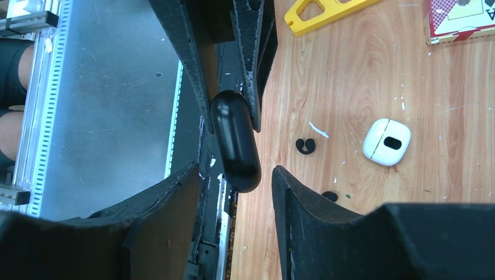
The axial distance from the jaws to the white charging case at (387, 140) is 10.4 cm.
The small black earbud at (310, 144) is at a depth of 34.0 cm.
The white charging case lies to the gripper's right.
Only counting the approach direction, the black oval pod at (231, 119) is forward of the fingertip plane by 2.3 cm.
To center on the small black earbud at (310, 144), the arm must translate right.
